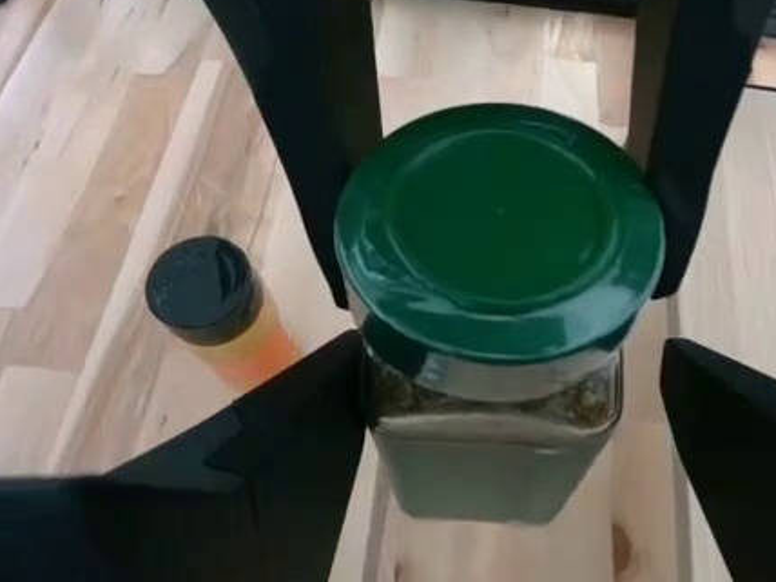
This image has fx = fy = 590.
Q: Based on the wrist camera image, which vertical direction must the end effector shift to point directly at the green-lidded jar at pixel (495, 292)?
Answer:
Up.
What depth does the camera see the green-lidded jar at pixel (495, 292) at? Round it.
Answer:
7 cm.
